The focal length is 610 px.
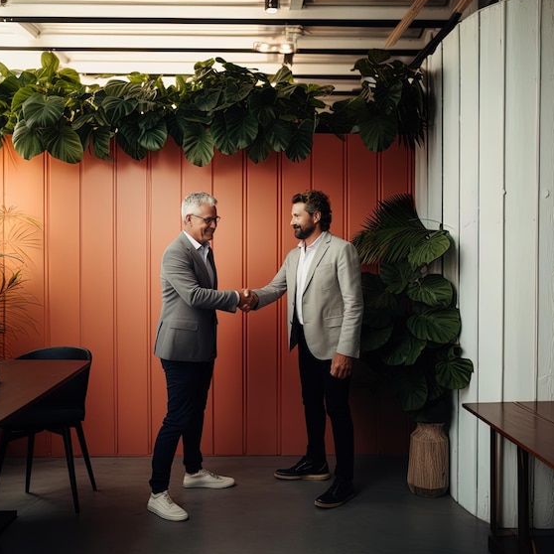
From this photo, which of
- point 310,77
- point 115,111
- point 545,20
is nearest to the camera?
point 545,20

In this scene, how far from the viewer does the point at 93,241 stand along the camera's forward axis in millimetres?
4670

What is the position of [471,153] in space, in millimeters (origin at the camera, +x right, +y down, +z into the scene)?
(1144, -729, 3608)

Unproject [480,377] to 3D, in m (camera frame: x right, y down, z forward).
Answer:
(1.18, 0.59, 3.58)

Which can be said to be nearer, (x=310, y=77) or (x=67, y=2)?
(x=67, y=2)

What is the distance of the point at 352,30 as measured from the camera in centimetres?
496

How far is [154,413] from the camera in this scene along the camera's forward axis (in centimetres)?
468

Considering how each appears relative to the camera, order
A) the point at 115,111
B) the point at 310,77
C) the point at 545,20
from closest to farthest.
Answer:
the point at 545,20 → the point at 115,111 → the point at 310,77

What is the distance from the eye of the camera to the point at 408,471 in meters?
4.04

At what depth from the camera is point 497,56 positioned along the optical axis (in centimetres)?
341

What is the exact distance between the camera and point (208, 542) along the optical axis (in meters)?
3.20

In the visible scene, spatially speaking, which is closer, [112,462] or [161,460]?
[161,460]

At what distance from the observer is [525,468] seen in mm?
2852

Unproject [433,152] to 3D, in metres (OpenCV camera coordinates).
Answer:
(1.06, -0.85, 4.17)

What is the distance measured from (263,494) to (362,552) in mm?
946

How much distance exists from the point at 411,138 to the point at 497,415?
2.05 m

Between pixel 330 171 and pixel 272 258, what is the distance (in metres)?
0.81

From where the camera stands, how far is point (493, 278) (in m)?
3.45

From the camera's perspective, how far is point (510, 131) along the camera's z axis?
133 inches

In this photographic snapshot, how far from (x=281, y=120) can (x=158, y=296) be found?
1621 millimetres

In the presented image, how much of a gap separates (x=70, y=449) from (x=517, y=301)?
273 cm

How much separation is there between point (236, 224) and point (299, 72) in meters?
1.90
